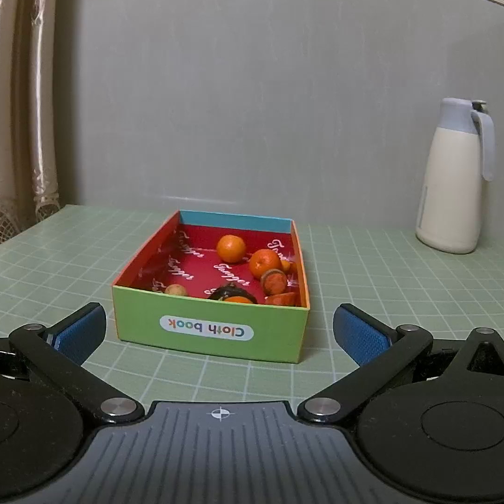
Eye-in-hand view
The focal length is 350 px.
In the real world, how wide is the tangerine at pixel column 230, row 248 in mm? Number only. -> 39
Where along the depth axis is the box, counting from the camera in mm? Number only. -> 479
